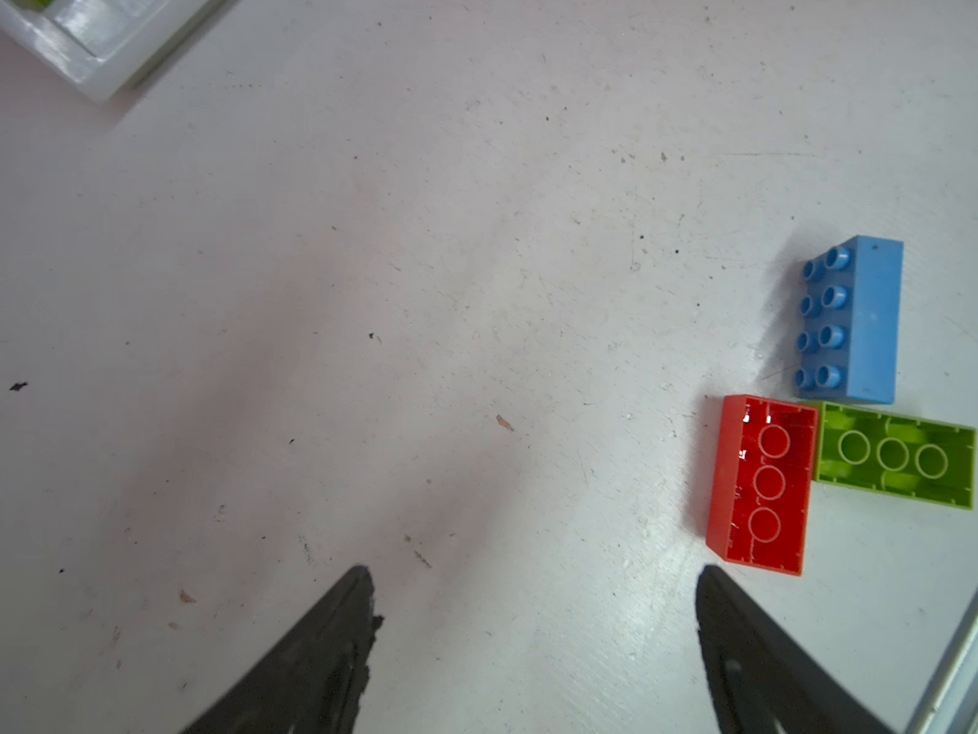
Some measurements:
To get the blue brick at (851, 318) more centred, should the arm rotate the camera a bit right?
yes

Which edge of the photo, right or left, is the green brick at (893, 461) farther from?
left

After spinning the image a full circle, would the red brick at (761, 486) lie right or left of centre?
right

